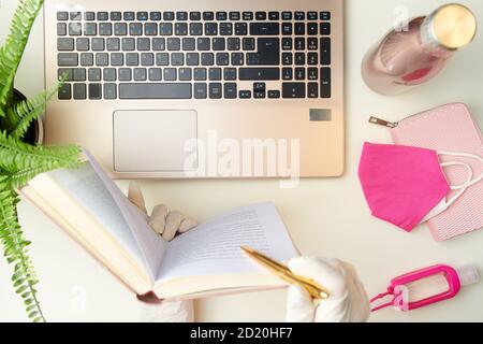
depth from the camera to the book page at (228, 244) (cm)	78.5
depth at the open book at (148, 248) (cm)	75.1
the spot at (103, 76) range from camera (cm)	85.2
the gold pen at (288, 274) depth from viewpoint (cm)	73.1
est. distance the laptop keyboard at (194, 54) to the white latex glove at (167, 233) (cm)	21.1
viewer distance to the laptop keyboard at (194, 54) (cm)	85.7
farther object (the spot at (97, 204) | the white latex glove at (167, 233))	white latex glove at (167, 233)
